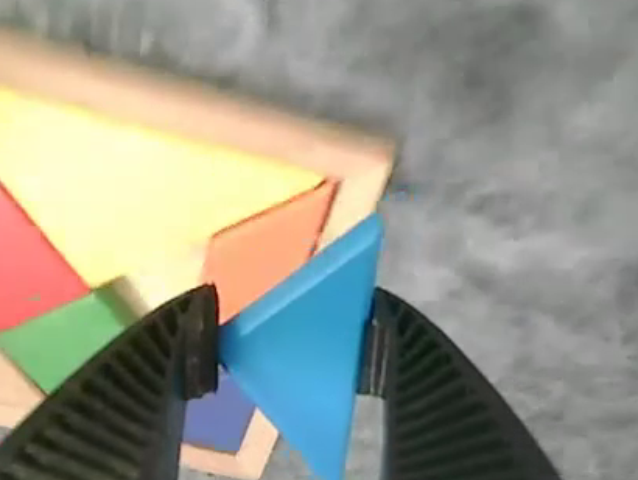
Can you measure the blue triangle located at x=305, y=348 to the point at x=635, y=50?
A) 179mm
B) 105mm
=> B
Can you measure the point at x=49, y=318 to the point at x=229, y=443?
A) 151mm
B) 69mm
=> B
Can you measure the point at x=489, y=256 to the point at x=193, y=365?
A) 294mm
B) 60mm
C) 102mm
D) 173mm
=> C
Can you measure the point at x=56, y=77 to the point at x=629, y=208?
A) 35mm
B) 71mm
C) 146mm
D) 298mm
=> C
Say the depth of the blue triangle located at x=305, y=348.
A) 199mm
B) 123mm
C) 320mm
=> B
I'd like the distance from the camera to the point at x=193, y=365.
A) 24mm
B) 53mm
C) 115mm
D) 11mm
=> C
